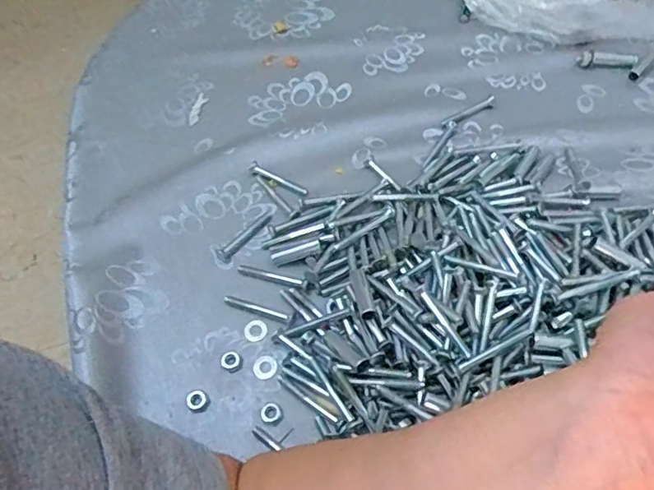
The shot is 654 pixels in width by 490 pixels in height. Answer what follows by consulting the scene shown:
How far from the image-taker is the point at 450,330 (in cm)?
37.9

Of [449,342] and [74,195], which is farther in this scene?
[74,195]

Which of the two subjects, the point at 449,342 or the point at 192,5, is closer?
the point at 449,342

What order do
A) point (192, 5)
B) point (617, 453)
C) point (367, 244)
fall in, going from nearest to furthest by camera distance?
point (617, 453), point (367, 244), point (192, 5)

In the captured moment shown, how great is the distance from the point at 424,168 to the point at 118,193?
256mm

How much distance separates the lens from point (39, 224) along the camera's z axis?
4.567 feet

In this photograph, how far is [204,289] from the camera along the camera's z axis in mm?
436

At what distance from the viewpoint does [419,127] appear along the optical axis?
0.519 m

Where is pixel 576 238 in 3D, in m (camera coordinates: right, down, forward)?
(0.187, -0.005, 0.430)

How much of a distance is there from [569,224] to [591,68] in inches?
7.75

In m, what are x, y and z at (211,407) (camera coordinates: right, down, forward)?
(-0.077, 0.108, 0.383)

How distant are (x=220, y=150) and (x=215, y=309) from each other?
153 millimetres

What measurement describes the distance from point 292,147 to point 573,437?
36.6cm

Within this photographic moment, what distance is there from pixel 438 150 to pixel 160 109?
26.3 cm

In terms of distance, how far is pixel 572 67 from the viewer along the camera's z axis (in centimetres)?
54.8

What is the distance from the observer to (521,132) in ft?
1.669

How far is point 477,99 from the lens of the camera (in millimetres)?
531

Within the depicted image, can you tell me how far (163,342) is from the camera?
410 mm

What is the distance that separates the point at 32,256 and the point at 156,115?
979 millimetres

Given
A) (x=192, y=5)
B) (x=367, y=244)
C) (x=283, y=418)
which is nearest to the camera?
(x=283, y=418)

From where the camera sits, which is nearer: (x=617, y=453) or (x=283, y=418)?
(x=617, y=453)

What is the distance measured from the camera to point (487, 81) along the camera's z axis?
0.542m

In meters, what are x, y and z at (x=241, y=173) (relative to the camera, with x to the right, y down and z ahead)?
(-0.073, -0.061, 0.489)
